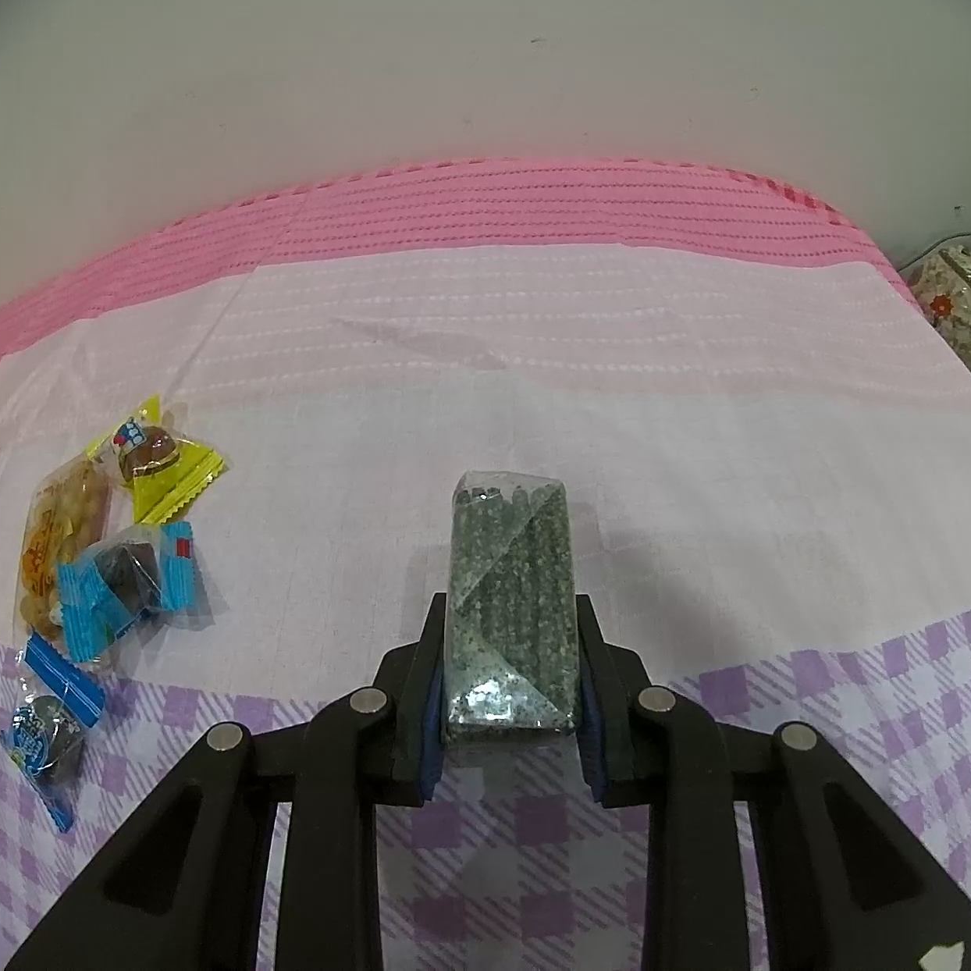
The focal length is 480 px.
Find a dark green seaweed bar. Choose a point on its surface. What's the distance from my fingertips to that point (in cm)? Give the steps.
Where the fingertips would meet: at (515, 620), depth ≈ 12.9 cm
Dark green seaweed bar: at (513, 581), depth ≈ 10.0 cm
Forward = object depth - fingertip depth = 10.0 - 12.9 = -2.9 cm
Right of the fingertips ≈ -0.1 cm
Down from the fingertips ≈ -1.7 cm
Total distance = √(forward² + right² + down²) = √((-2.9)² + (-0.1)² + (-1.7)²) = 3.4 cm
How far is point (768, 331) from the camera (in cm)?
21.5
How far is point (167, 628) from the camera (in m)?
0.12
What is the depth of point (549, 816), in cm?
9.8
